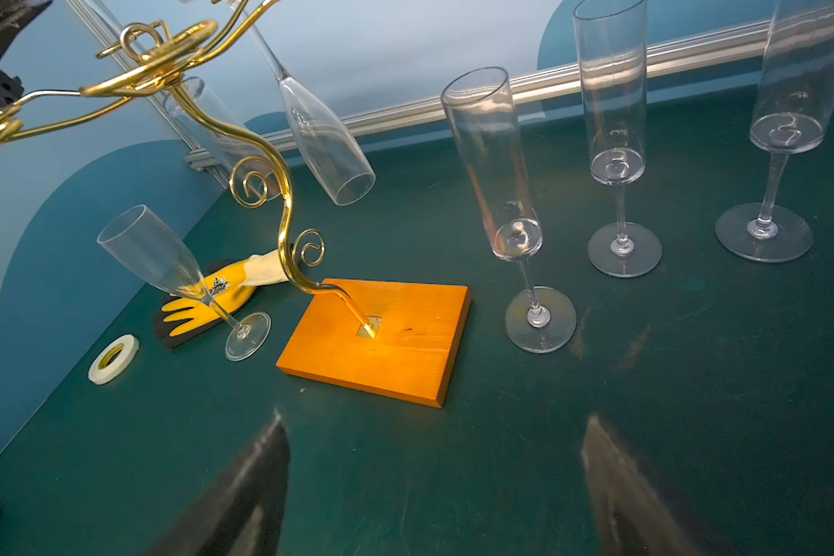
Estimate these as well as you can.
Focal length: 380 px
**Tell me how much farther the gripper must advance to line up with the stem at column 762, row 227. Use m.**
0.266 m

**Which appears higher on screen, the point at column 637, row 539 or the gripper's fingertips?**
the gripper's fingertips

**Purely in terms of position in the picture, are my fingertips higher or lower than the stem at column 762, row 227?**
lower

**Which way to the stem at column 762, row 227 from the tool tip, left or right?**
right

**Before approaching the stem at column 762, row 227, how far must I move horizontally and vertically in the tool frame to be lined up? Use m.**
right by 0.320 m / down by 0.078 m

